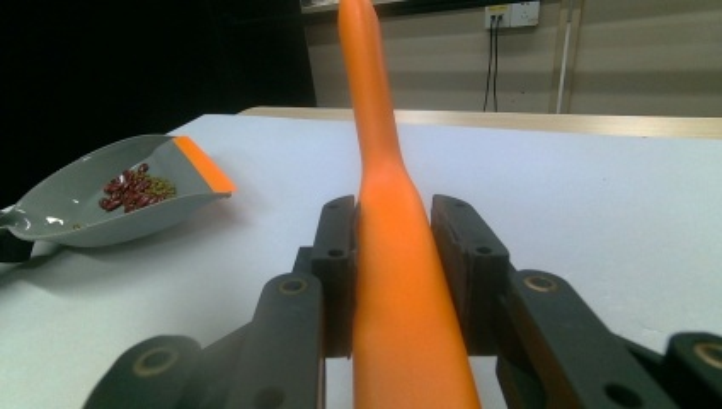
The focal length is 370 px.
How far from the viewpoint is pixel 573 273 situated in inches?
8.03

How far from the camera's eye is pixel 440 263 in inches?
3.53

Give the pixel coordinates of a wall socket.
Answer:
(511, 16)

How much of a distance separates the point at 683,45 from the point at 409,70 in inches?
33.67

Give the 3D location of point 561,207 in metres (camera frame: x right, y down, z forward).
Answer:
(0.140, 0.002, 0.256)

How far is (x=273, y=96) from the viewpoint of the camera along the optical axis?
1.400 meters

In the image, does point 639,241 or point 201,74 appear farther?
point 201,74

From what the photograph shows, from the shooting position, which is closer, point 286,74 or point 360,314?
point 360,314

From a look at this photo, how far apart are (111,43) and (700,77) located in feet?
5.713

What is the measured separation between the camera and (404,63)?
147.6 centimetres

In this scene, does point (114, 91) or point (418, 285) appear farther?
point (114, 91)

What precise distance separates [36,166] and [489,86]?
1408mm

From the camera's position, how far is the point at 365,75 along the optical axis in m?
0.163

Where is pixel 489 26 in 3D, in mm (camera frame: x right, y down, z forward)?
(447, -613, 1272)

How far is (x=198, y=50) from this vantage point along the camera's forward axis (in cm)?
134.3

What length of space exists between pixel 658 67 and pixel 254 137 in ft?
4.219

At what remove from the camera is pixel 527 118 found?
0.436 m

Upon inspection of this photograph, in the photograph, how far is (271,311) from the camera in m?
0.064
